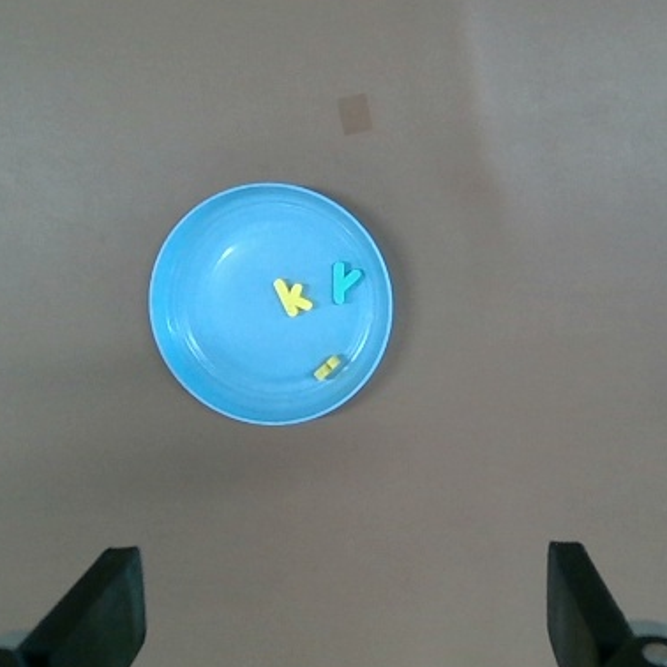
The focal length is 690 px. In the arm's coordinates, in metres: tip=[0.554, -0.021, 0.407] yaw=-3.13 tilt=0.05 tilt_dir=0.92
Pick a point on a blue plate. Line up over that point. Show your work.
Blue plate: at (219, 309)
Where the gripper would land: (396, 309)
Offset right in the image ≈ -0.148 m
Offset up in the image ≈ 0.003 m
Image right, in the arm's axes = (cos(yaw), sin(yaw)) = (cos(-3.13), sin(-3.13)) = (-1.000, -0.012)
Image up, in the arm's axes = (-sin(yaw), cos(yaw)) = (0.012, -1.000)
Move = offset right × image right + offset up × image up = -0.148 × (-1.000, -0.012) + 0.003 × (0.012, -1.000) = (0.148, -0.001) m
New position = tip + move = (0.554, -0.021) + (0.148, -0.001) = (0.702, -0.022) m
Distance to move = √(0.148² + (-0.001)²) = 0.148 m
Already lined up (within 0.02 m)? 0.148 ≥ 0.02, so no
